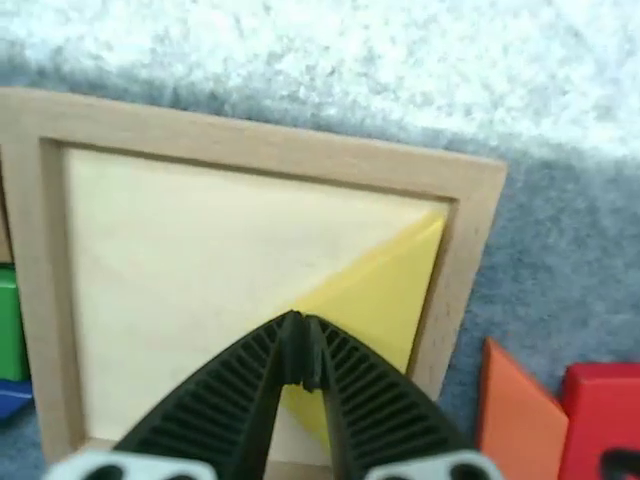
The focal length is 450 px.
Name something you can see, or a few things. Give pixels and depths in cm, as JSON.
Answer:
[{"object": "yellow triangle", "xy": [385, 290], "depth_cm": 11.5}]

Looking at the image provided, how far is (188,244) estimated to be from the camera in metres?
0.118

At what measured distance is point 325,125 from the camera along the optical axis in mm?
109

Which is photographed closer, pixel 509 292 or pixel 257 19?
pixel 257 19

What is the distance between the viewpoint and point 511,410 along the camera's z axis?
0.426 feet

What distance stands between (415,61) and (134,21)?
63 mm

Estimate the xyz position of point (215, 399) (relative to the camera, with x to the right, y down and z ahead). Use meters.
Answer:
(-0.023, 0.031, 0.089)

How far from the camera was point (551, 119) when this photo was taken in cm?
10.7

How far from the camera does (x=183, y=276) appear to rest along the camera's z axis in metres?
0.122

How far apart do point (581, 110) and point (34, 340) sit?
6.01 inches

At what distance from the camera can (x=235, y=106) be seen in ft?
0.352

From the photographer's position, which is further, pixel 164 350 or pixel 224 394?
pixel 164 350

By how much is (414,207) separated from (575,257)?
0.152 ft

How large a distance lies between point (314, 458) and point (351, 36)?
0.125 meters

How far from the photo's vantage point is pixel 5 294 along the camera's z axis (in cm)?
11.8

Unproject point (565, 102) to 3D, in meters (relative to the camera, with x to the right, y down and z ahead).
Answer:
(0.054, -0.032, 0.106)

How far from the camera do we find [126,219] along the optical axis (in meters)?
0.116
